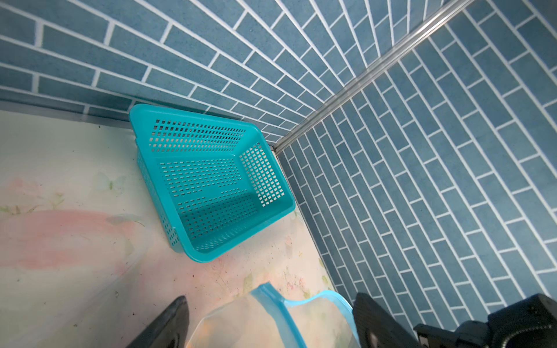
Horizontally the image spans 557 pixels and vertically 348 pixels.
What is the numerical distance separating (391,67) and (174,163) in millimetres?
714

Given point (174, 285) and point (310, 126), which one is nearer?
point (174, 285)

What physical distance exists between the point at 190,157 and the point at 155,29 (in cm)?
24.0

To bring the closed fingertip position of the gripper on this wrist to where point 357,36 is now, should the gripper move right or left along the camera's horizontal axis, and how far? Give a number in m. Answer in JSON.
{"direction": "right", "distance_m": 0.221}

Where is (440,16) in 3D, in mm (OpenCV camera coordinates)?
(474, -455, 545)

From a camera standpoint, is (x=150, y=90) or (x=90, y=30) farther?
(x=150, y=90)

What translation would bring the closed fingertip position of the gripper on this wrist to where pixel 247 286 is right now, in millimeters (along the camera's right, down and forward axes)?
(-53, 157, 356)

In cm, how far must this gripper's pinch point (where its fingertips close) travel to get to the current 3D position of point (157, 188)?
25.6

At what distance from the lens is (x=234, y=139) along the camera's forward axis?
555 millimetres

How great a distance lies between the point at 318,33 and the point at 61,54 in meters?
0.45

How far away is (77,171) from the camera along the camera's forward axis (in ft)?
1.01

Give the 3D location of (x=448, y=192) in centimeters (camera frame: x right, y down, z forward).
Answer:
(52.9, 0.6, 57.8)

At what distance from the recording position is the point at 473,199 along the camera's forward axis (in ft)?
1.80

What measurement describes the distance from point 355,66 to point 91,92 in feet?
2.19

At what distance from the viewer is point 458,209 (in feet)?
1.86

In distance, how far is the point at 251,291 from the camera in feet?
1.49

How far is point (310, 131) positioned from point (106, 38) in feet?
2.18

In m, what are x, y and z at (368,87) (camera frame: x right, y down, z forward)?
(0.339, -0.333, 0.674)

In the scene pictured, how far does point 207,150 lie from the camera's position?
20.01 inches

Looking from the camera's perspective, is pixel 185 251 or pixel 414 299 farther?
pixel 414 299

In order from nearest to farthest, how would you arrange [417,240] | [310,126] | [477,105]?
[477,105]
[417,240]
[310,126]

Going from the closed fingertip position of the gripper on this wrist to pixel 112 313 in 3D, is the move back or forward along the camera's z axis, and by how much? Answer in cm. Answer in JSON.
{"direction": "forward", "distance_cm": 17.6}

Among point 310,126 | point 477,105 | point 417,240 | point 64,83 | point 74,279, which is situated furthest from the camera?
point 310,126

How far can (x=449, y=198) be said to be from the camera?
0.58m

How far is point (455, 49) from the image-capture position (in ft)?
1.79

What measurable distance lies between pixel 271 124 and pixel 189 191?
0.39 m

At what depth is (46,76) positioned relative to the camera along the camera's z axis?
0.937ft
